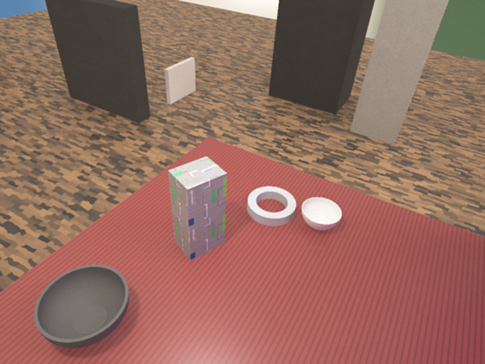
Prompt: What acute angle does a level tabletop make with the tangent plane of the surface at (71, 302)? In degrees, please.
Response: approximately 37°

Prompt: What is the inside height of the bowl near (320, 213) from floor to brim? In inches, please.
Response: approximately 1.7 inches

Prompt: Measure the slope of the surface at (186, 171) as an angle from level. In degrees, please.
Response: approximately 0°

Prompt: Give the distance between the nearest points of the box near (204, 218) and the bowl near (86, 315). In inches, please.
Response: approximately 5.3 inches

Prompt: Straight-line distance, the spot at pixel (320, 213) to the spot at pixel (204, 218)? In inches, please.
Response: approximately 12.0 inches

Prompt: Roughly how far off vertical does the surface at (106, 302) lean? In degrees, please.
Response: approximately 60°

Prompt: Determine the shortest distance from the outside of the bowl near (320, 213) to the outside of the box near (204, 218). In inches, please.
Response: approximately 7.1 inches

